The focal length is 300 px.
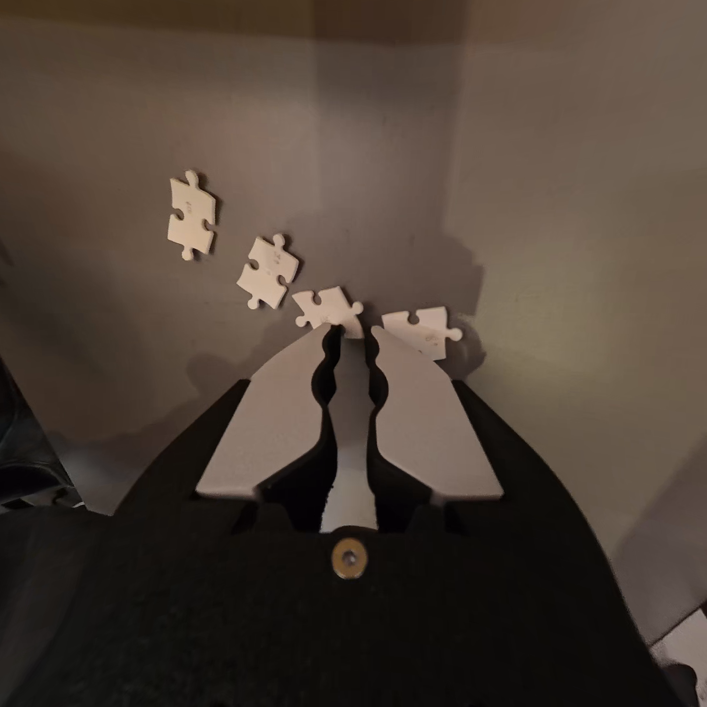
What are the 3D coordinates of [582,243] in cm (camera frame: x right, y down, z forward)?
(8.1, -3.9, 10.5)

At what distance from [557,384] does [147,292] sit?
229mm

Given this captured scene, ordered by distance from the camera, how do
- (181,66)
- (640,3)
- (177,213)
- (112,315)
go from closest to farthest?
(640,3)
(181,66)
(177,213)
(112,315)

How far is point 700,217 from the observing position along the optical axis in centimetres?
9.3

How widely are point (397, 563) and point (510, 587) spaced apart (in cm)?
1.8

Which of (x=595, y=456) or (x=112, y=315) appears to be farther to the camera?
(x=112, y=315)

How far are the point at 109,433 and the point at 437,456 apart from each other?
1.087 feet

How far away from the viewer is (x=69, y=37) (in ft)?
0.427

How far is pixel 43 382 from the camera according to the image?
0.909ft

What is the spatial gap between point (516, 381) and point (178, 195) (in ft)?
0.599

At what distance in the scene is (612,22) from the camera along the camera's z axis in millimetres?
82

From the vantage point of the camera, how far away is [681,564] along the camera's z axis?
0.485 feet

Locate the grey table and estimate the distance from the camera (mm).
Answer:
(573, 191), 100 mm

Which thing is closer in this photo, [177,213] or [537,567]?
[537,567]

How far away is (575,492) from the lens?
149 millimetres

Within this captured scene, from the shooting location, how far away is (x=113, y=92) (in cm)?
13.5

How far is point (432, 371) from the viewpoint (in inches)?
3.86

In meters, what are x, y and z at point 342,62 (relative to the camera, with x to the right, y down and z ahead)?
(-0.004, -0.102, 0.104)
